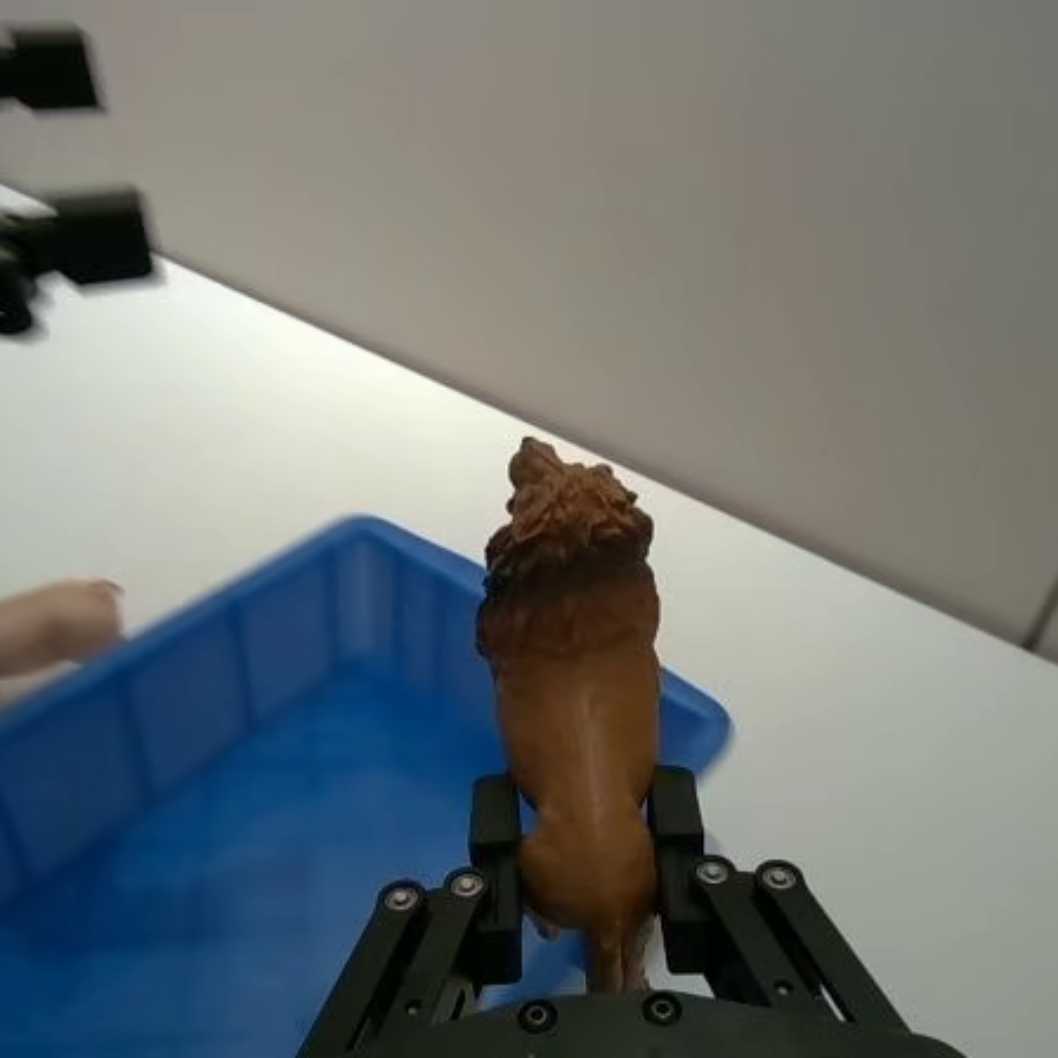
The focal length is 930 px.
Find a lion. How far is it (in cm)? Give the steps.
Location: (572, 686)
Edge pixels: (569, 464), (569, 926)
Size in pixels = 926 - 464 = 462 px
Physical size: about 7.9 cm
Depth = focal length * physical size / size in pixels = 930 * 7.9 / 462 = 15.9 cm
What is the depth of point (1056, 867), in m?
0.37
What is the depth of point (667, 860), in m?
0.15
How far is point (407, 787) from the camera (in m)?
0.36
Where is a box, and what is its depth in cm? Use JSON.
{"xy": [209, 648], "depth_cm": 33.2}
